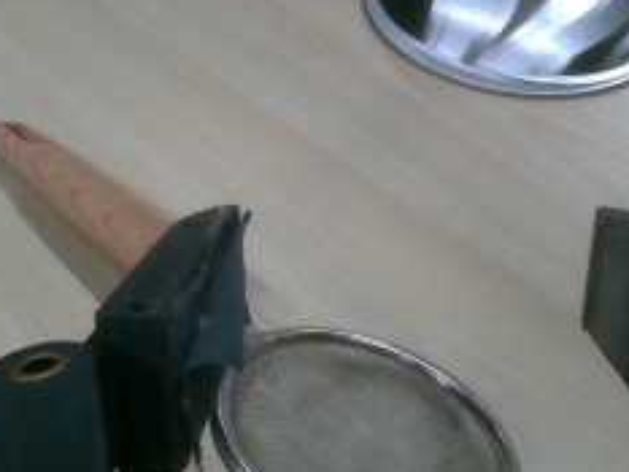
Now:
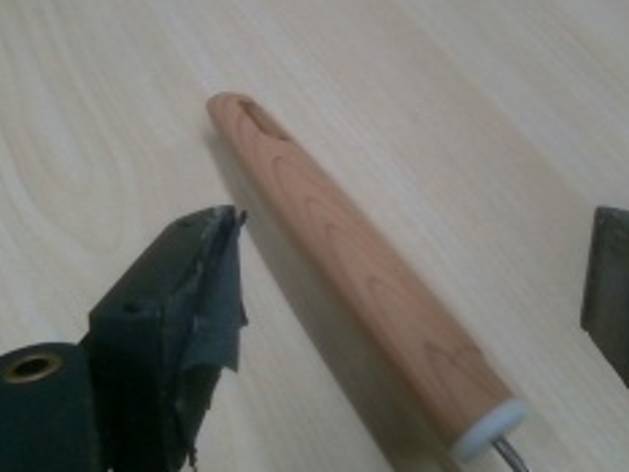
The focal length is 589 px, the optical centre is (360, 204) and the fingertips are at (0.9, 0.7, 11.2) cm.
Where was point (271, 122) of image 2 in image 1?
[34, 135]
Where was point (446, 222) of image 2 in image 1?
[200, 181]
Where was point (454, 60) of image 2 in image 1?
[204, 64]
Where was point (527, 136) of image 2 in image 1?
[265, 105]
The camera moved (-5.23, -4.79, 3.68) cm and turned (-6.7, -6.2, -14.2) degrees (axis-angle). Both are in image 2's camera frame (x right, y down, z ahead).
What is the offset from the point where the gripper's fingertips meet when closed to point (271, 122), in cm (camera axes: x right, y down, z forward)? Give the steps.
Same point in image 1: (34, 135)
Lens distortion: small
With the camera's turn undone = (34, 135) rotated by (6.7, 6.2, 14.2) degrees = (139, 1)
Parallax in x = 139 − 271 = -132 px
Pixels from centre = 139 − 360 = -221 px
Depth = (focal length × move right − pixels from centre × move ahead) ÷ parallax = (589 × (-5.23) − (-221) × 3.68) ÷ (-132) = (-3080.47 − (-813.28)) ÷ (-132) = -2267.19 ÷ (-132) = 17.2 cm
Right of the camera = (x − centre x) × depth ÷ focal length = (271 − 360) × 17.2 ÷ 589 = -2.6 cm
Down from the camera = (y − centre y) × depth ÷ focal length = (122 − 204) × 17.2 ÷ 589 = -2.4 cm
From the fingertips = (right, down, depth) − fingertips = (-2.6, -2.4, 17.2) − (0.9, 0.7, 11.2) = (-3.5, -3.1, 6.0) cm
Between the fingers? no
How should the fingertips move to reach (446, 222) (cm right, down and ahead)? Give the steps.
Same point in image 1: (200, 181)
Lens distortion: small
With the camera's turn undone = (200, 181) rotated by (6.7, 6.2, 14.2) degrees = (283, 83)
Parallax in x = 283 − 446 = -163 px
Pixels from centre = 283 − 360 = -77 px
Depth = (focal length × move right − pixels from centre × move ahead) ÷ parallax = (589 × (-5.23) − (-77) × 3.68) ÷ (-163) = (-3080.47 − (-283.36)) ÷ (-163) = -2797.11 ÷ (-163) = 17.2 cm
Right of the camera = (x − centre x) × depth ÷ focal length = (446 − 360) × 17.2 ÷ 589 = 2.5 cm
Down from the camera = (y − centre y) × depth ÷ focal length = (222 − 204) × 17.2 ÷ 589 = 0.5 cm
From the fingertips = (right, down, depth) − fingertips = (2.5, 0.5, 17.2) − (0.9, 0.7, 11.2) = (1.6, -0.2, 6.0) cm
Between the fingers? no
